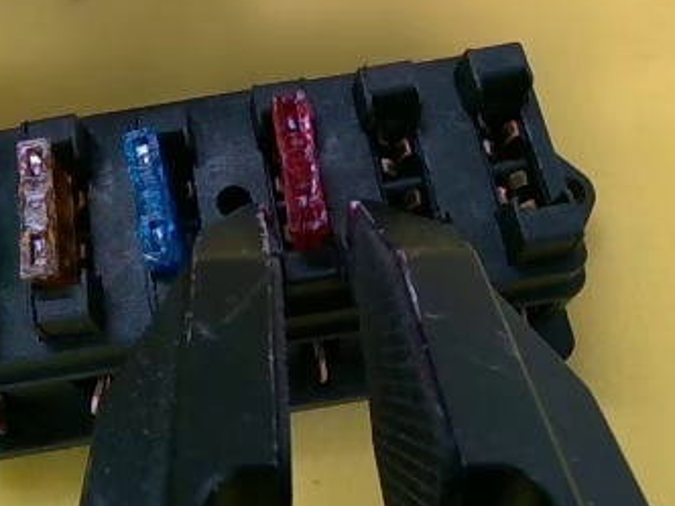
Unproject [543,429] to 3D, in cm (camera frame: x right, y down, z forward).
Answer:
(1.6, 1.3, 6.5)

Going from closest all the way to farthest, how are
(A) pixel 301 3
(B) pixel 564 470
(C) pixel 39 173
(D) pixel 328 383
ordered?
1. (B) pixel 564 470
2. (C) pixel 39 173
3. (D) pixel 328 383
4. (A) pixel 301 3

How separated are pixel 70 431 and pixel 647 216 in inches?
3.95

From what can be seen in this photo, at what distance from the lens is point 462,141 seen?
11.9cm

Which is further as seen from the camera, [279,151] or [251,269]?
[279,151]

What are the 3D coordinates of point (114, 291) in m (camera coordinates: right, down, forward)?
(-0.031, 0.005, 0.108)

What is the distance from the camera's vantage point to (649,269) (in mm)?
138

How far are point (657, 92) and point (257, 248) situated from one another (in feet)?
0.309

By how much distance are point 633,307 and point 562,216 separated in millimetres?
32

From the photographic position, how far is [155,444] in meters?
0.061

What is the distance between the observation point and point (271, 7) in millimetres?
153

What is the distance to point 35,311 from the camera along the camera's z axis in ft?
0.332

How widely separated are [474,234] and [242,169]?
0.034 metres

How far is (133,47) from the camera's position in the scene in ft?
0.488

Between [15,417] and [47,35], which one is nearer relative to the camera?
[15,417]

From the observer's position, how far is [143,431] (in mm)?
63

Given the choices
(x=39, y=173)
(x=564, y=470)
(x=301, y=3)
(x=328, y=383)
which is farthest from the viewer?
(x=301, y=3)

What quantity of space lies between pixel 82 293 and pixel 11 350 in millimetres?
13

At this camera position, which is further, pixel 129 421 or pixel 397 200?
pixel 397 200

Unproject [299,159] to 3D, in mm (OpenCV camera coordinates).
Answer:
(-5, -13, 111)

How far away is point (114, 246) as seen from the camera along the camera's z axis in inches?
4.34

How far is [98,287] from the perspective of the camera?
10.6cm

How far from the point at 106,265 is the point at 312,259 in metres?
0.029
